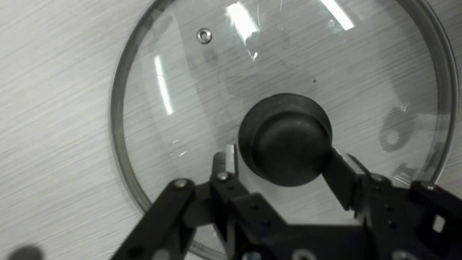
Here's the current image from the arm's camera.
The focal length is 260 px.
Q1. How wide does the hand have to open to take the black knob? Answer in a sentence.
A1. The true width of the black knob is 5.5 centimeters.

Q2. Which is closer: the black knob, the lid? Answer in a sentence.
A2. Looking at the black knob and the lid, what sits nearer the lens is the black knob.

